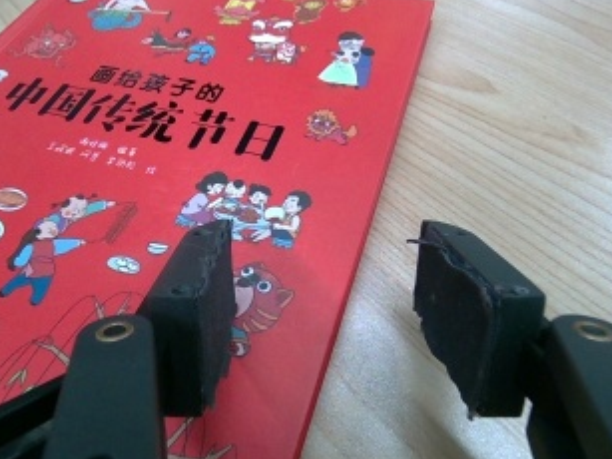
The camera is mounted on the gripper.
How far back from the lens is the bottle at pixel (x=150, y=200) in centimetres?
No bottle visible
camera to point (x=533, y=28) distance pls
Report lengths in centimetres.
Roughly 17.8cm
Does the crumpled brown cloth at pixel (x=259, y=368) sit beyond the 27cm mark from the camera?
Not in view
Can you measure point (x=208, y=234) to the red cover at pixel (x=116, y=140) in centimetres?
Roughly 7.6cm
